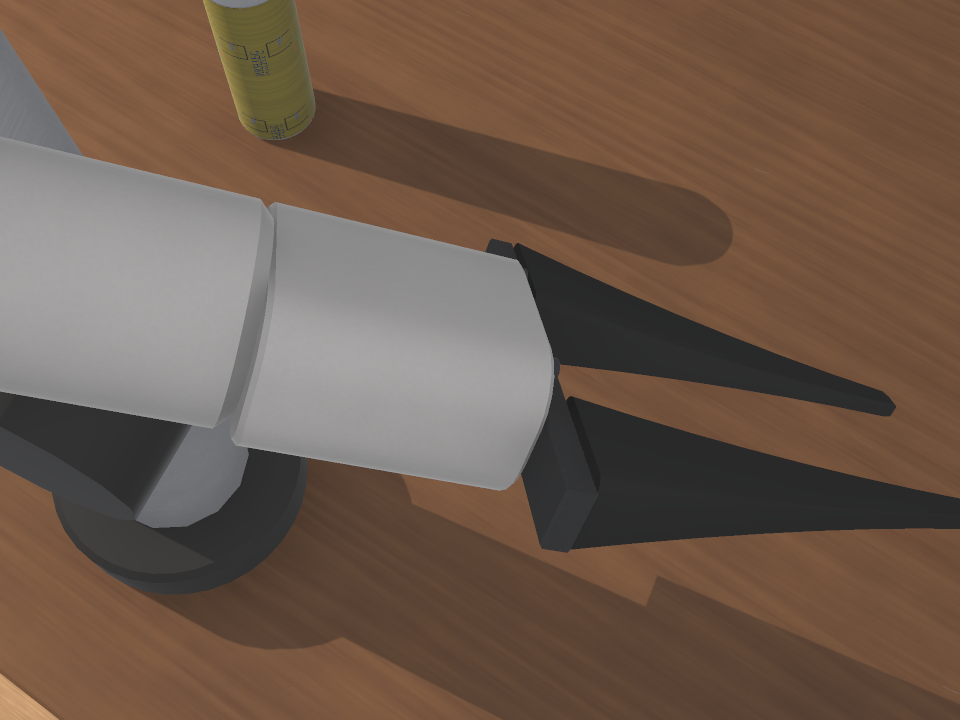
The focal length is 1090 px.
please estimate depth for the surface at [597, 406]
[millimeters] Reply in plain English. The surface at [597, 406] has a depth from the camera of 209 millimeters.
Between the surface at [217, 516] and the surface at [863, 680], how far is it? [millimeters] Reply in plain English. As the crow flies, the surface at [863, 680] to the surface at [217, 516] is 364 millimeters.
For this image, determine the depth of the surface at [217, 516]. [millimeters] Reply in plain English. In this image, the depth of the surface at [217, 516] is roughly 596 millimeters.
how far away is the surface at [666, 390] from the camera in this shot
[millimeters] Reply in plain English. From the lens, the surface at [666, 390] is about 668 millimeters away.
does the surface at [431, 348] exceed 100 millimeters in distance from the camera Yep
